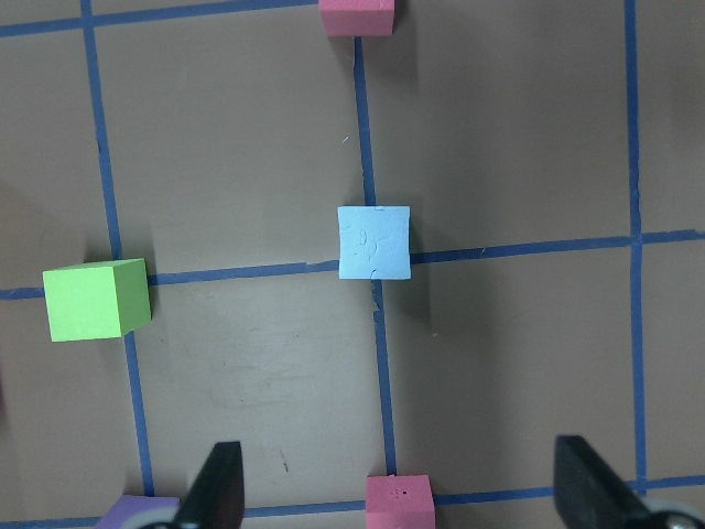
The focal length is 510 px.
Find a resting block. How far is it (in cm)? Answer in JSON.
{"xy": [96, 300], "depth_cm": 42.4}
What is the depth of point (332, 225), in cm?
47.3
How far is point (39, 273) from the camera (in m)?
0.484
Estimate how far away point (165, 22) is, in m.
0.457
